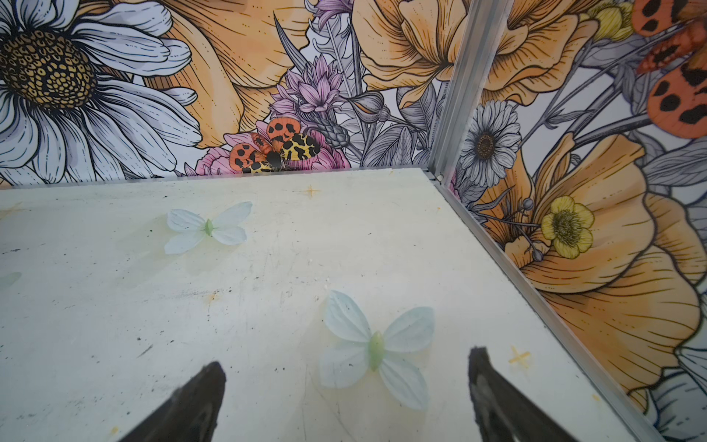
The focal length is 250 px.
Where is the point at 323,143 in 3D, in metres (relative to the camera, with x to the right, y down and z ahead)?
(-0.042, -0.145, 0.433)

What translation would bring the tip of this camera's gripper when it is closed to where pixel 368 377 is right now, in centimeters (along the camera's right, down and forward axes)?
(1.8, 5.8, 10.2)

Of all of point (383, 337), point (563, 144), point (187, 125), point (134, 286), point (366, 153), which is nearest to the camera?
point (383, 337)

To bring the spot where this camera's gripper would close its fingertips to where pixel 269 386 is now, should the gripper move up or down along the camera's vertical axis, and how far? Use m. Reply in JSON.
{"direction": "down", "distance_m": 0.059}

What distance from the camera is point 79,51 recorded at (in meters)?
0.299

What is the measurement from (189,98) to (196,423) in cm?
40.1

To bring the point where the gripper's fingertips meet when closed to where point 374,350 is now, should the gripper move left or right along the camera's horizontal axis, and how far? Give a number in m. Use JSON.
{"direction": "right", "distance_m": 0.024}

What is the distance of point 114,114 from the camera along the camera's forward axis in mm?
346

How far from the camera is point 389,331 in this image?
224 millimetres

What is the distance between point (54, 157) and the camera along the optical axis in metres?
0.365

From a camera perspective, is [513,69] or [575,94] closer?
[575,94]

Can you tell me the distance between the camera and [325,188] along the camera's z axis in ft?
1.259

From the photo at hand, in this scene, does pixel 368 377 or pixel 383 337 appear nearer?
pixel 368 377

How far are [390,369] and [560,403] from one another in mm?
132

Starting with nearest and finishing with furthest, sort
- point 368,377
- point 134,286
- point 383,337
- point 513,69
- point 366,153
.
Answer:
point 368,377
point 383,337
point 134,286
point 513,69
point 366,153

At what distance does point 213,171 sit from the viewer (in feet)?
1.398

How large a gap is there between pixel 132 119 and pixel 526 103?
540 millimetres

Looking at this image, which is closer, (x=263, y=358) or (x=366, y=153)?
(x=263, y=358)

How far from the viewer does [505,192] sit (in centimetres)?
36.1

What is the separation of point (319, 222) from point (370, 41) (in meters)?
0.255

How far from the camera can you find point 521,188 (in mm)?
334

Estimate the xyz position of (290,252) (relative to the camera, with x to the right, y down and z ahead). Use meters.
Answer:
(-0.066, 0.023, 0.286)

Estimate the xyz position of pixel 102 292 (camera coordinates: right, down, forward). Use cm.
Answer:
(-23.4, 5.4, 23.6)

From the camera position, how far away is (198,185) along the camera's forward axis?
1.218 feet

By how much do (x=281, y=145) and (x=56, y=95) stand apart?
285 millimetres

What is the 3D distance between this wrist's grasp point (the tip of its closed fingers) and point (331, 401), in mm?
112

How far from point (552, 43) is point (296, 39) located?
12.18 inches
